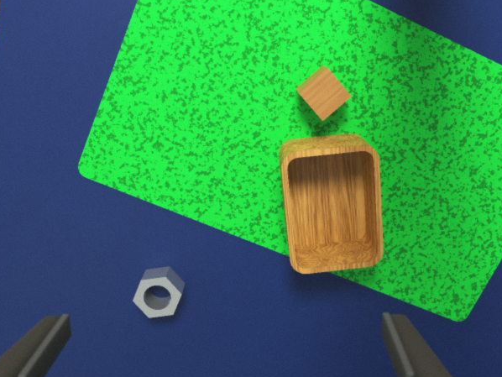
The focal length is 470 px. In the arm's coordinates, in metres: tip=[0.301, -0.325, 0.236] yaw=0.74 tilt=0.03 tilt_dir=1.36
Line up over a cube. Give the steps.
Cube: pixel (323, 92)
Spot straight below the gripper: (248, 119)
Gap right in the picture ~ 0.060 m
Gap up in the picture ~ 0.028 m
Picture right, in the arm's axes = (cos(yaw), sin(yaw)) = (cos(0.74), sin(0.74)) = (0.738, 0.674)
Picture up, in the arm's axes = (-sin(yaw), cos(yaw)) = (-0.674, 0.738)
Move = gap right * picture right + gap up * picture up = 0.060 * (0.738, 0.674) + 0.028 * (-0.674, 0.738) = (0.025, 0.061) m
Goal = tip + move = (0.301, -0.325) + (0.025, 0.061) = (0.326, -0.264) m
Distance to move = sqrt(0.025**2 + 0.061**2) = 0.066 m
Lined up already (within 0.02 m)? 0.066 >= 0.02, so no
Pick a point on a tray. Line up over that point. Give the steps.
Tray: pixel (332, 202)
Spot straight below the gripper: (248, 119)
Gap right in the picture ~ 0.076 m
Gap up in the picture ~ -0.076 m
Picture right, in the arm's axes = (cos(yaw), sin(yaw)) = (cos(0.74), sin(0.74)) = (0.738, 0.674)
Picture up, in the arm's axes = (-sin(yaw), cos(yaw)) = (-0.674, 0.738)
Move = gap right * picture right + gap up * picture up = 0.076 * (0.738, 0.674) + (-0.076) * (-0.674, 0.738) = (0.107, -0.005) m
Goal = tip + move = (0.301, -0.325) + (0.107, -0.005) = (0.408, -0.330) m
Distance to move = sqrt(0.107**2 + (-0.005)**2) = 0.107 m
Lined up already (within 0.02 m)? 0.107 >= 0.02, so no
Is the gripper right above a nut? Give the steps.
Nut: pixel (155, 302)
Spot straight below the gripper: (248, 119)
Gap right in the picture ~ -0.086 m
Gap up in the picture ~ -0.172 m
Picture right, in the arm's axes = (cos(yaw), sin(yaw)) = (cos(0.74), sin(0.74)) = (0.738, 0.674)
Picture up, in the arm's axes = (-sin(yaw), cos(yaw)) = (-0.674, 0.738)
Move = gap right * picture right + gap up * picture up = -0.086 * (0.738, 0.674) + (-0.172) * (-0.674, 0.738) = (0.052, -0.185) m
Goal = tip + move = (0.301, -0.325) + (0.052, -0.185) = (0.353, -0.510) m
Distance to move = sqrt(0.052**2 + (-0.185)**2) = 0.192 m
Lined up (within 0.02 m)? 0.192 >= 0.02, so no
